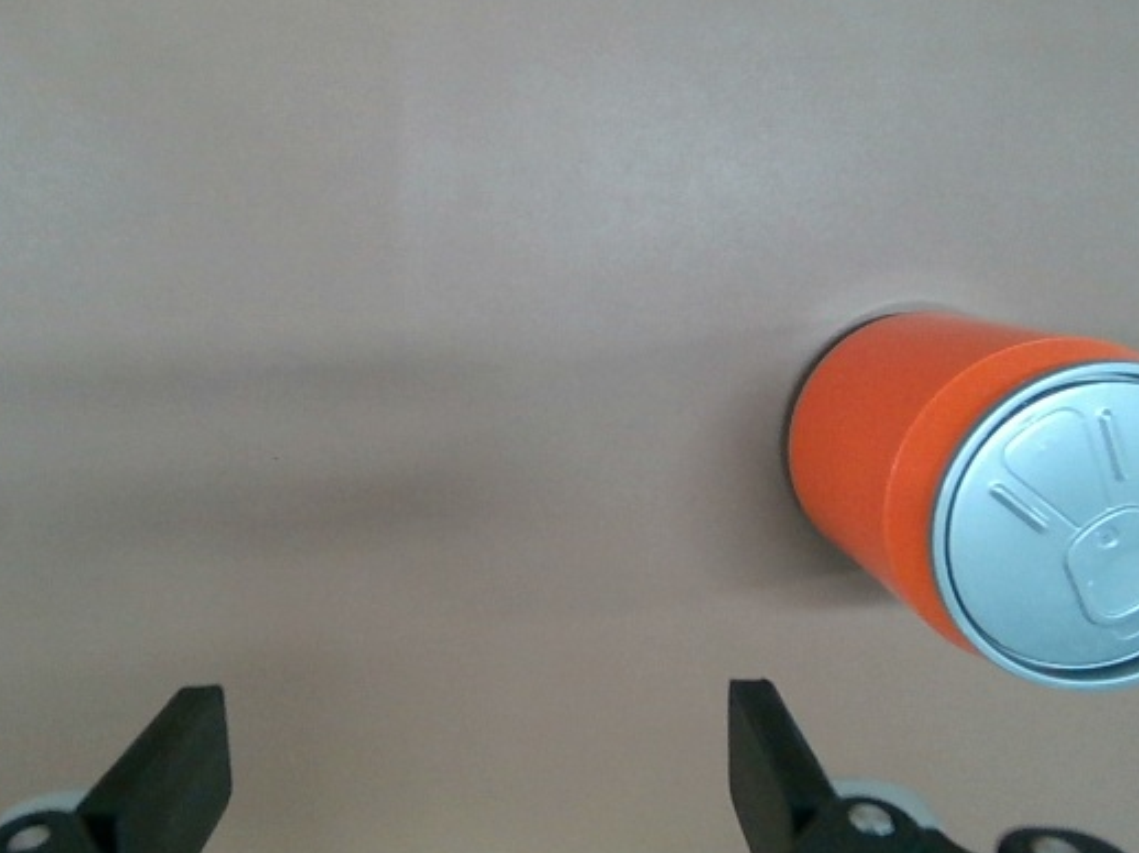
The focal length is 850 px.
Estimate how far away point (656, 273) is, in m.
0.587
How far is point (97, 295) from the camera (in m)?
0.584
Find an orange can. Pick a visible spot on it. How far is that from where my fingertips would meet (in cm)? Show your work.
Where the fingertips would meet: at (479, 693), depth ~ 16.4 cm
Orange can: at (1030, 480), depth ~ 40.4 cm
Ahead = object depth - fingertip depth = 40.4 - 16.4 = 24.0 cm
Right of the fingertips ~ 24.8 cm
Down from the fingertips ~ -1.4 cm
Distance = sqrt(ahead**2 + right**2 + down**2) = sqrt(24.0**2 + 24.8**2 + (-1.4)**2) = 34.5 cm
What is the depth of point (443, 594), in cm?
62.1
